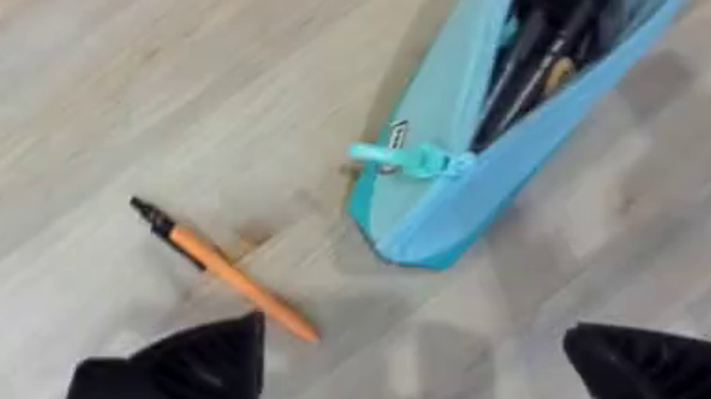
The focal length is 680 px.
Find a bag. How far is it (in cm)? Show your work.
Pixel: (437, 188)
Endpoints: (444, 24), (566, 136)
Span in the image = sqrt((566 - 444)^2 + (136 - 24)^2) = 166 px
Real span ≈ 9.3 cm
Distance = focal length * real span / span in the image = 680 * 9.3 / 166 = 38.1 cm
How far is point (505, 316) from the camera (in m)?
0.427
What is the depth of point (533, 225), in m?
0.434
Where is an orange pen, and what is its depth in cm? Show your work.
Pixel: (180, 238)
Endpoints: (131, 200), (316, 340)
Span in the image = sqrt((316 - 131)^2 + (340 - 200)^2) = 232 px
Real span ≈ 14.5 cm
Distance = focal length * real span / span in the image = 680 * 14.5 / 232 = 42.5 cm
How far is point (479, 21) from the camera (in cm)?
36.1
